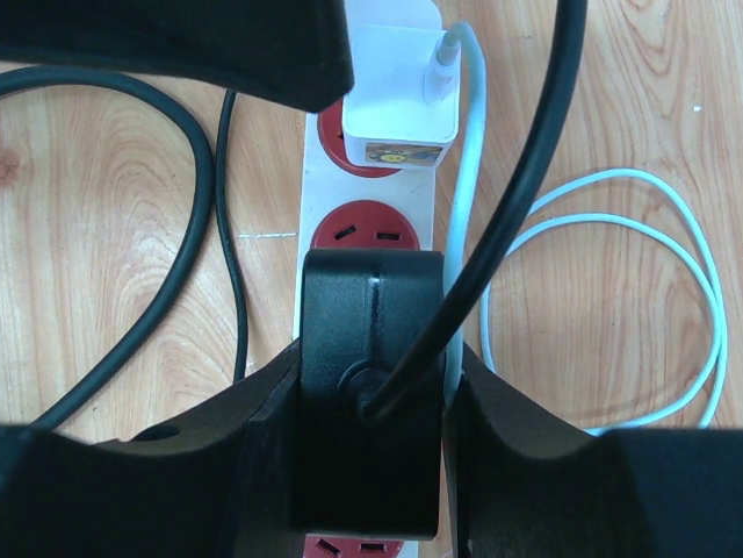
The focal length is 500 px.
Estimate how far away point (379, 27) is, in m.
0.134
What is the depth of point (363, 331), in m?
0.102
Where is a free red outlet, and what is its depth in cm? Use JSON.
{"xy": [365, 223], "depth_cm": 16.5}
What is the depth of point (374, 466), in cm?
9.8
